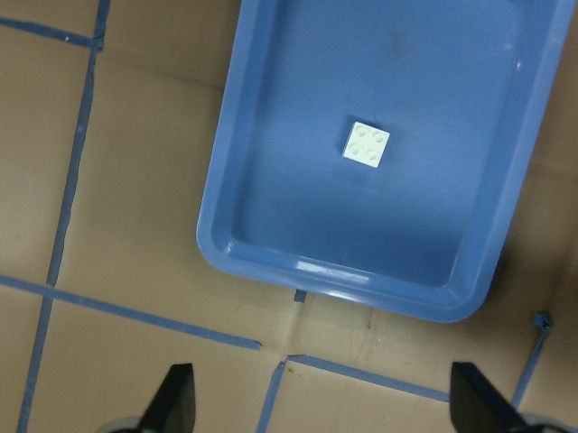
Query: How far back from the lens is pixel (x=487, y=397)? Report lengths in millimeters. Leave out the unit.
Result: 120
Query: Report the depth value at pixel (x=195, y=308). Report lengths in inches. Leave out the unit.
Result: 16.3
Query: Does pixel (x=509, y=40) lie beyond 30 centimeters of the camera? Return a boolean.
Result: true
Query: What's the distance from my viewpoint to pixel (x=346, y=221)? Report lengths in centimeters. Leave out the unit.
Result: 39.8
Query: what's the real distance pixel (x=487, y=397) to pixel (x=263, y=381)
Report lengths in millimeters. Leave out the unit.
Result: 336
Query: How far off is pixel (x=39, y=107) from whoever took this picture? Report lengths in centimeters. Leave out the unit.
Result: 39.1
